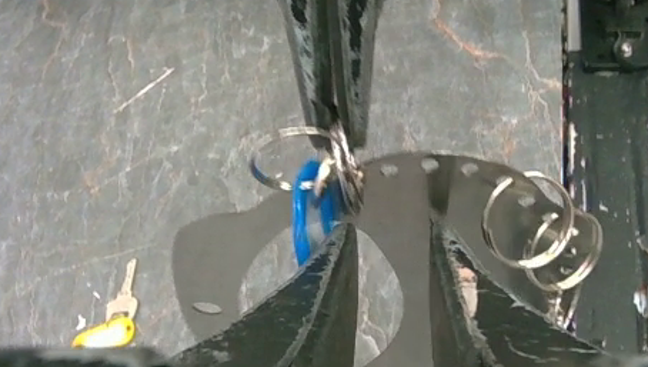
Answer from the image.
**Question:** What distance separates the point at (193,46) from the camera? Reply in plain English.
**Answer:** From where the picture was taken, the point at (193,46) is about 630 mm away.

**Question:** Depth of the point at (613,46) from the viewer? Reply in plain English.
**Answer:** Looking through the camera, the point at (613,46) is about 474 mm away.

**Question:** Which of the two, the point at (603,257) or the point at (27,177), is further from the camera? Reply in plain English.
**Answer:** Measured from the camera, the farther of the point at (603,257) and the point at (27,177) is the point at (27,177).

**Question:** What distance separates the point at (404,42) from the camera? Reply in plain English.
**Answer:** From the viewpoint of this photo, the point at (404,42) is 554 mm away.

**Question:** Which is the closer of the two, the point at (119,49) or the point at (621,263)? Reply in plain English.
**Answer:** Between the point at (119,49) and the point at (621,263), the one more in the foreground is the point at (621,263).

**Question:** What's the spatial distance between the point at (119,49) and the point at (27,177)? Reply in plain English.
**Answer:** The point at (119,49) and the point at (27,177) are 160 mm apart.

